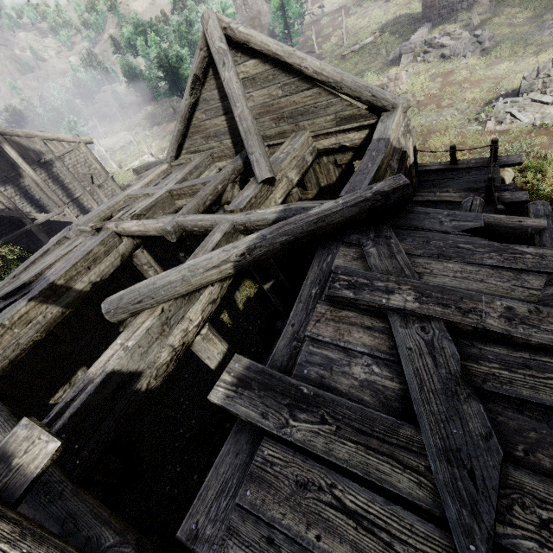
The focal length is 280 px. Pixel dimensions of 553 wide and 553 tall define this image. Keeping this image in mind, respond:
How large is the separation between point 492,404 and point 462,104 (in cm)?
1984

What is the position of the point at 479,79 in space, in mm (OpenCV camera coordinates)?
(12446, -12075, 16984)

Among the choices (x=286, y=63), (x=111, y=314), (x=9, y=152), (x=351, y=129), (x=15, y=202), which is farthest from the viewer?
(x=15, y=202)

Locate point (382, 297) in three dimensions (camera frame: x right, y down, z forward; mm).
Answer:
(1126, 225, 2941)

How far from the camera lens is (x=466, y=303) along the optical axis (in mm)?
2752

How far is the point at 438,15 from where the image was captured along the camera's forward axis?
26.4 meters

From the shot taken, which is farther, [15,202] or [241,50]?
[15,202]

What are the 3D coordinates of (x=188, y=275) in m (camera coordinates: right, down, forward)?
(-1.29, -0.02, 4.07)

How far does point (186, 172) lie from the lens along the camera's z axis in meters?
9.38

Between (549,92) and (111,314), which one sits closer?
(111,314)

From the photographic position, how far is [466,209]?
157 inches

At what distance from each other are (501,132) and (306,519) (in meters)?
17.7

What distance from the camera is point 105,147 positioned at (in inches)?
2156

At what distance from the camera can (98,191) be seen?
20.0 m

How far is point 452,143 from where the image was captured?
558 inches

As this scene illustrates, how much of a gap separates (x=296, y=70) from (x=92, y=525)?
900cm

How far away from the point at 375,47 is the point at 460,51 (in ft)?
49.6

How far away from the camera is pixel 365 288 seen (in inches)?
122

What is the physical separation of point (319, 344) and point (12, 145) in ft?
85.5

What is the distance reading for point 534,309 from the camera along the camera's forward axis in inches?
103

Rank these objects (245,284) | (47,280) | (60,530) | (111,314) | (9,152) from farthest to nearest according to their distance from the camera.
1. (9,152)
2. (245,284)
3. (47,280)
4. (111,314)
5. (60,530)

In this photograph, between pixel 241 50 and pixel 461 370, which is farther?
pixel 241 50

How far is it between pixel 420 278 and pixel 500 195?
7.20 m
